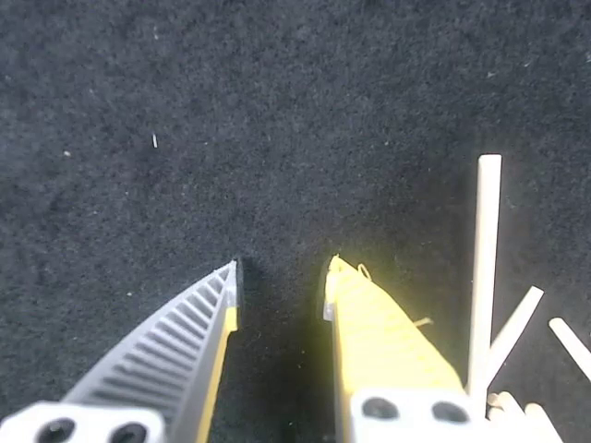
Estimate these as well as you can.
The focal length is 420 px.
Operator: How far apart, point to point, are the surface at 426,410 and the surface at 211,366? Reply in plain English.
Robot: Best guess: 1.7 inches.
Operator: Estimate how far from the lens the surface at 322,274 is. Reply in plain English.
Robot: Roughly 5.0 inches from the viewpoint.
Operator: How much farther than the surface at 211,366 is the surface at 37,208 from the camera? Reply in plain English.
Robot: The surface at 37,208 is farther by 0.9 inches.
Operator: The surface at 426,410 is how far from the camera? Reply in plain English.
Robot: It's 2.8 inches away.
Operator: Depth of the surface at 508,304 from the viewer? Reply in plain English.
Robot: About 5.5 inches.
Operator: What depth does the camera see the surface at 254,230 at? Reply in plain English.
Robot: I'd say 4.8 inches.
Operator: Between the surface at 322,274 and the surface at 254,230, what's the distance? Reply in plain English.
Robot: Just about 1.0 inches.
